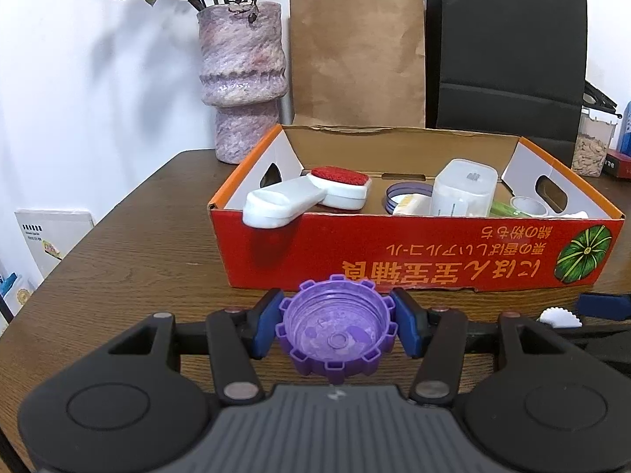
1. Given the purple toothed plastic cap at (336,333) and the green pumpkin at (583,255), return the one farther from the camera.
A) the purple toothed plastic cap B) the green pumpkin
B) the green pumpkin
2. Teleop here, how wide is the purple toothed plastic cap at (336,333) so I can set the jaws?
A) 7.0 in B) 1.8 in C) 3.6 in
B) 1.8 in
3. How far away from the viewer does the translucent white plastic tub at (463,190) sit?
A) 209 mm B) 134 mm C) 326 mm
A) 209 mm
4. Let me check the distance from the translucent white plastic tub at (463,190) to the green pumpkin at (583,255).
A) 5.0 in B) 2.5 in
A) 5.0 in
